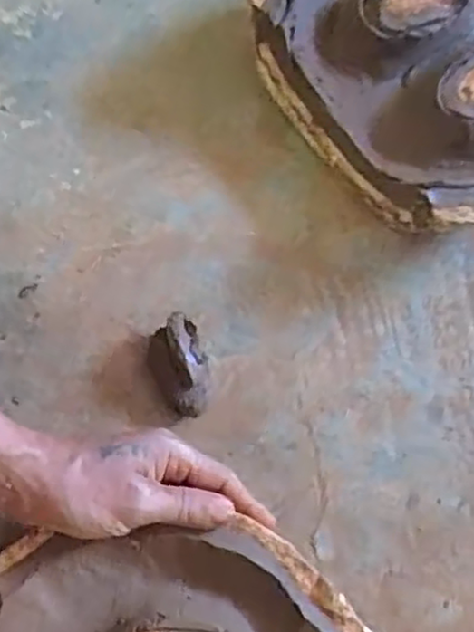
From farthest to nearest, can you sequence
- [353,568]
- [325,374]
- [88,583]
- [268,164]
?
[268,164]
[325,374]
[353,568]
[88,583]

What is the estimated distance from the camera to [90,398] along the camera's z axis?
49.0 cm

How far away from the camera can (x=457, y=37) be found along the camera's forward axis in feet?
1.79

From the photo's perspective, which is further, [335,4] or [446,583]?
[335,4]

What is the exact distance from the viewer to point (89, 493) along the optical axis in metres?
0.37

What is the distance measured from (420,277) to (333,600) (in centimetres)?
25.6

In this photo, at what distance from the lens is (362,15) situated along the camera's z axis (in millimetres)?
545

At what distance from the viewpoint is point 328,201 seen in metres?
0.55

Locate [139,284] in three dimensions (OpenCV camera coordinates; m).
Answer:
(-0.076, -0.023, 0.515)

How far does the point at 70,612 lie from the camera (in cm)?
38.9

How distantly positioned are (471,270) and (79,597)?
1.219 feet

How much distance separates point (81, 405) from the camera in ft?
1.60

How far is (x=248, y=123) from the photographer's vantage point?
0.56 metres

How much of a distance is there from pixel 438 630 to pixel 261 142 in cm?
38.3

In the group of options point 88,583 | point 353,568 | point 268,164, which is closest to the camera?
point 88,583

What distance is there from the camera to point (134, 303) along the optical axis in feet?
1.67

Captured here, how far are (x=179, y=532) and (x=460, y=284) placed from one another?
0.29 m

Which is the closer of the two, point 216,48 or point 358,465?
point 358,465

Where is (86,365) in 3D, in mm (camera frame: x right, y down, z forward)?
(-113, 37, 496)

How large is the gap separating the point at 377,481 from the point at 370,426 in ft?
0.13

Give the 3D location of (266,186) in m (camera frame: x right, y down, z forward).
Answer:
(0.022, -0.101, 0.546)

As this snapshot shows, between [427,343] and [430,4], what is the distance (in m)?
0.26

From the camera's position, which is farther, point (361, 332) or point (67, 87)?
point (67, 87)
